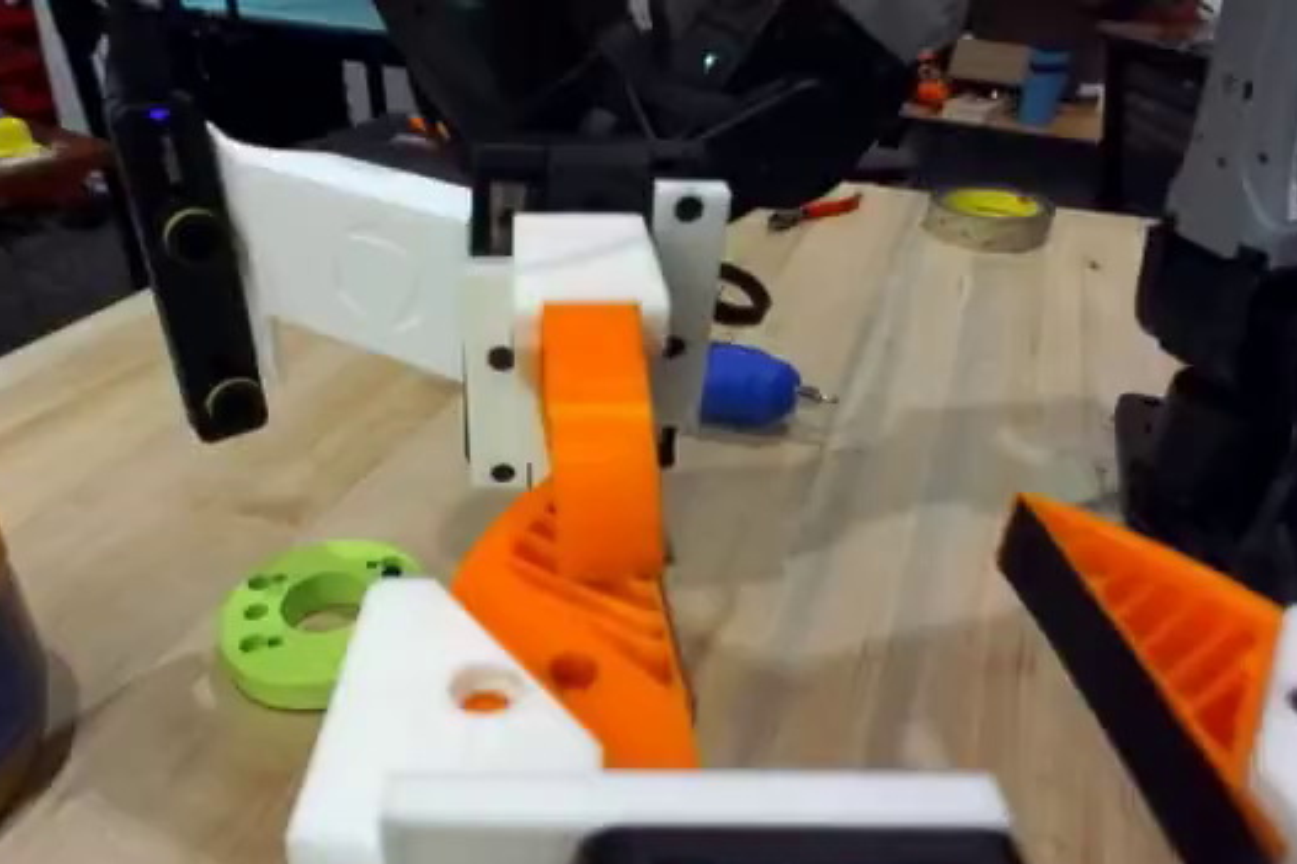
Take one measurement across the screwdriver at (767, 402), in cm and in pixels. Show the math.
Physical size ≈ 4.1 cm
Opposite edges: (764, 428), (775, 357)
Size in pixels = sqrt((775 - 764)^2 + (428 - 357)^2) = 72 px
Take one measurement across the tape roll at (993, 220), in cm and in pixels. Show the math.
Physical size ≈ 10.1 cm
Opposite edges: (928, 210), (1049, 227)
Size in pixels = sqrt((1049 - 928)^2 + (227 - 210)^2) = 122 px
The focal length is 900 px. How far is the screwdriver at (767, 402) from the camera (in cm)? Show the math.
Depth = focal length * physical size / size in pixels = 900 * 4.1 / 72 = 51.2 cm
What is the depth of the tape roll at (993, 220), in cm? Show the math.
Depth = focal length * physical size / size in pixels = 900 * 10.1 / 122 = 74.5 cm
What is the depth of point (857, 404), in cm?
55.6
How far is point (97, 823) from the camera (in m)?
0.318
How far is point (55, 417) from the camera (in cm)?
54.9
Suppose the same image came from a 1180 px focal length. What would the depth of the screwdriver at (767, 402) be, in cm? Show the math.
Depth = focal length * physical size / size in pixels = 1180 * 4.1 / 72 = 67.2 cm
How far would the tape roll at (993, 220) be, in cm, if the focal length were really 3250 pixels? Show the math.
Depth = focal length * physical size / size in pixels = 3250 * 10.1 / 122 = 269.1 cm
